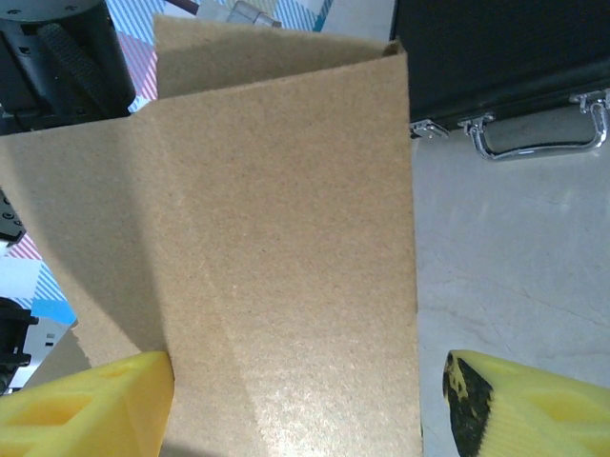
Should the TCP slide left or right to align with the chrome handle?
right

Which way, and how far, should the hand shift sideways to be centered on the black case at (492, 59)?
right by 15.4 cm

Side of the cardboard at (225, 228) with respect to the end effector: left or right?
left

Gripper frame: the chrome handle's up/down offset from the tool axis?
up by 3.5 cm

